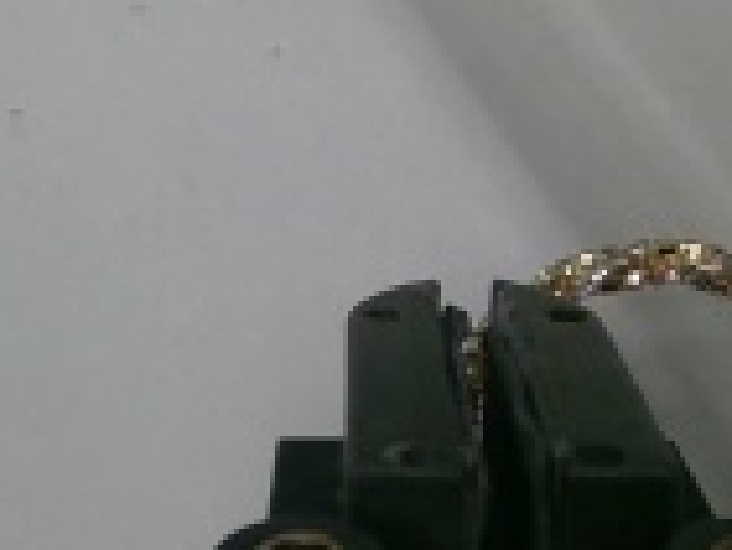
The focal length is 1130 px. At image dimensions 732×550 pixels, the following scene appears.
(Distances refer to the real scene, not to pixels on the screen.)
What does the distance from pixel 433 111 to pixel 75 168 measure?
0.049 metres

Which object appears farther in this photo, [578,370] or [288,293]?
[288,293]

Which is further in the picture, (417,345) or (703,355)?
(703,355)

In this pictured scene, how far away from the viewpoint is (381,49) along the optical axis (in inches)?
6.09

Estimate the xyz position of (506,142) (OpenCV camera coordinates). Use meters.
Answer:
(0.018, -0.017, 0.146)

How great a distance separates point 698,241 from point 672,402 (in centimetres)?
2.1

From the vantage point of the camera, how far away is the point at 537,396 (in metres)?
0.081

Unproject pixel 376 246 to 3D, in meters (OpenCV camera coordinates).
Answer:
(0.001, -0.004, 0.142)

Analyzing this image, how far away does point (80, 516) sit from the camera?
133 mm

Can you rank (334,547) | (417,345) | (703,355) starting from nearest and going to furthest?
(334,547)
(417,345)
(703,355)

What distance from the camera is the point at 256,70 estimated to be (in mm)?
156

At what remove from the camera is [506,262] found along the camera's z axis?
5.47 inches

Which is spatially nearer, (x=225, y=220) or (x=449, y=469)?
(x=449, y=469)

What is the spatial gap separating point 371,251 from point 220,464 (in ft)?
0.106

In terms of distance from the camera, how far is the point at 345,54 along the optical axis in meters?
0.155

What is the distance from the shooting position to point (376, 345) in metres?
0.091

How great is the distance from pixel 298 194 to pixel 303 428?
0.032 meters

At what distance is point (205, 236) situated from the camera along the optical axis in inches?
5.77

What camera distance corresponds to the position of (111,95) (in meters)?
0.158

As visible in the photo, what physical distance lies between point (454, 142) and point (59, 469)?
0.211ft

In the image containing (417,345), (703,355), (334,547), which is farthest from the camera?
(703,355)

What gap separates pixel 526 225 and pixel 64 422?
0.204ft

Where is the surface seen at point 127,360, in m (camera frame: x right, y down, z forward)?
(-0.030, 0.011, 0.141)
